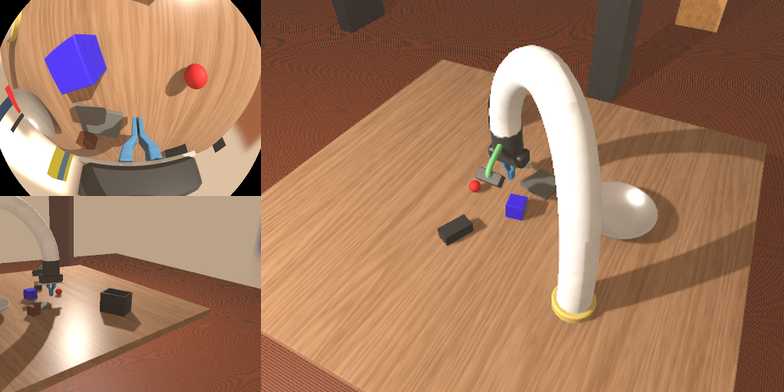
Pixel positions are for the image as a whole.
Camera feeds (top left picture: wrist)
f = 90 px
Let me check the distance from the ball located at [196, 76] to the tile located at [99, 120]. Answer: ~0.16 metres
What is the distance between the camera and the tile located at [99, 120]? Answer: ~0.15 metres
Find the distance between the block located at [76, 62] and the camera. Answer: ~0.05 metres
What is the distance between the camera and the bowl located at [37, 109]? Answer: ~0.10 metres
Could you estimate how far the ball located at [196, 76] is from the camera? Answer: ~0.07 metres
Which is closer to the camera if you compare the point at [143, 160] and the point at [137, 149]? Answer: the point at [137, 149]
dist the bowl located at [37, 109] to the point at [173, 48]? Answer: ~0.25 metres
